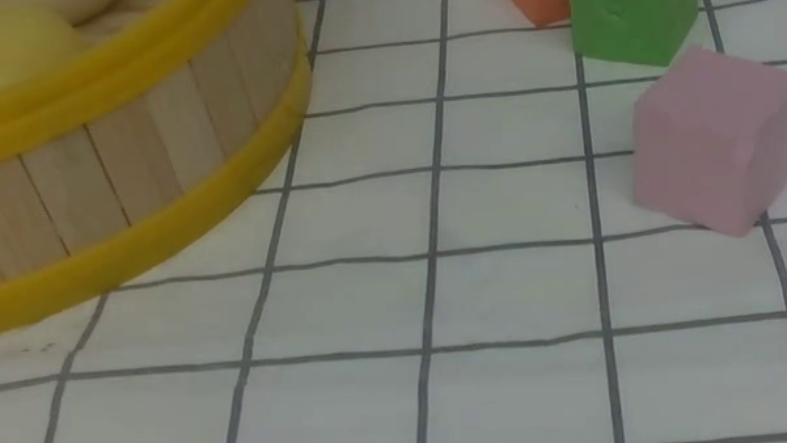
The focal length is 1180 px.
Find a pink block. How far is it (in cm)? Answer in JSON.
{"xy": [719, 112], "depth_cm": 31.7}
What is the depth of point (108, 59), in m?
0.314
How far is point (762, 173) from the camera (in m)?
0.324
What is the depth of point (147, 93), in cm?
32.8
